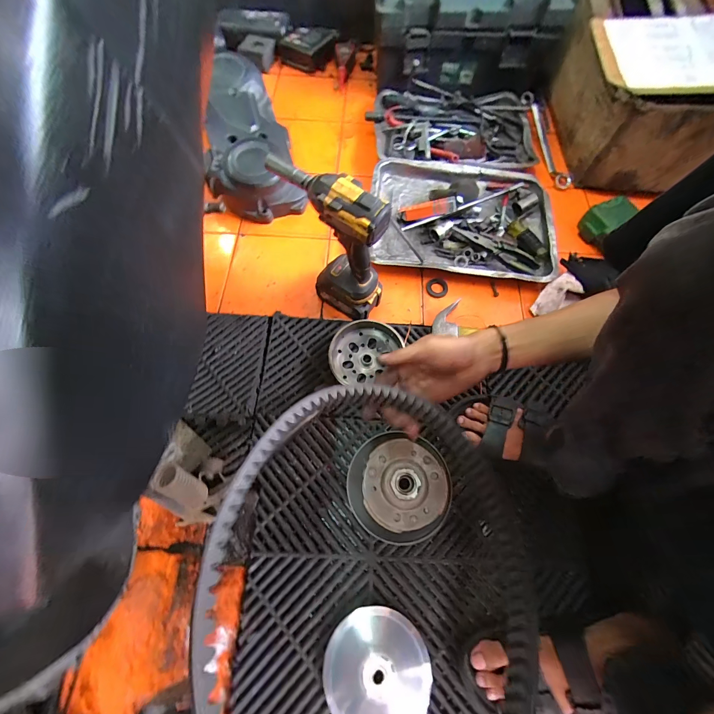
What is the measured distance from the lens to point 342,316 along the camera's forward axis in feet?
2.04

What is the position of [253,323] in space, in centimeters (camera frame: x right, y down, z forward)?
(-19.8, -6.3, 60.4)

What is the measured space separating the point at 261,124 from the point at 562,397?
82.2cm

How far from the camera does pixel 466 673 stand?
419 mm

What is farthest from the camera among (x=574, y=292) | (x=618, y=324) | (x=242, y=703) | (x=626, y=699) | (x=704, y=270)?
(x=574, y=292)

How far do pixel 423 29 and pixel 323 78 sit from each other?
1.001 feet

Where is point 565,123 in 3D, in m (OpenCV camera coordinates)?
(0.495, -0.554, 0.752)

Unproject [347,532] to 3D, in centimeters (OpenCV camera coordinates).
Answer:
(-1.5, 26.8, 48.4)

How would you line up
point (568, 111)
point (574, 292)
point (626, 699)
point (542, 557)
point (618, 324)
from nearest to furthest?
point (618, 324) → point (626, 699) → point (542, 557) → point (574, 292) → point (568, 111)

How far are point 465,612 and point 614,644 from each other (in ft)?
0.55

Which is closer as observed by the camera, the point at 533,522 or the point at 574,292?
the point at 533,522

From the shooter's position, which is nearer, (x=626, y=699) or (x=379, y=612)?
(x=626, y=699)

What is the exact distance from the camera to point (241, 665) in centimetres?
41.1

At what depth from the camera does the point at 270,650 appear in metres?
0.42

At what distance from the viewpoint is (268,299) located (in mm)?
628

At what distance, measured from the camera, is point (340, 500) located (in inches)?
19.84

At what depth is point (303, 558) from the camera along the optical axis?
465 mm

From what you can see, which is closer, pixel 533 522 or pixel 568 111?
pixel 533 522

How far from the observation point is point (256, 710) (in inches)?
15.59

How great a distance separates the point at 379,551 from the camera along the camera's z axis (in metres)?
0.47

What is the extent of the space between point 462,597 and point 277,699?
0.894ft

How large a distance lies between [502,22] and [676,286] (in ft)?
2.91

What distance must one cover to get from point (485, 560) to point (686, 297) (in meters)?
0.45
